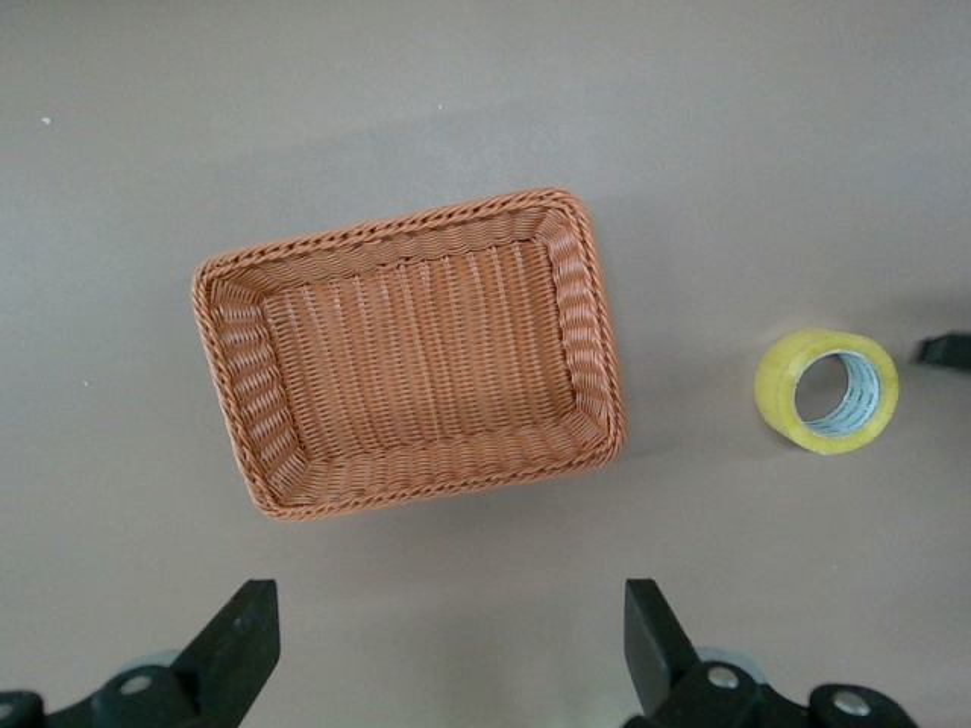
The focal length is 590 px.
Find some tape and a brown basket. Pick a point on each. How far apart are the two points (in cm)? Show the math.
Tape: pixel (868, 405), depth ≈ 53.2 cm
Brown basket: pixel (422, 355), depth ≈ 55.6 cm
Offset in the image plane ≈ 41.1 cm
Depth offset = 55.6 - 53.2 = 2.4 cm
Total distance = √(offset in the image plane² + depth offset²) = √(41.1² + 2.4²) = 41.2 cm
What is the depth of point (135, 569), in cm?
60.1
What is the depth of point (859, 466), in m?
0.58
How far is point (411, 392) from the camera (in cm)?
56.3
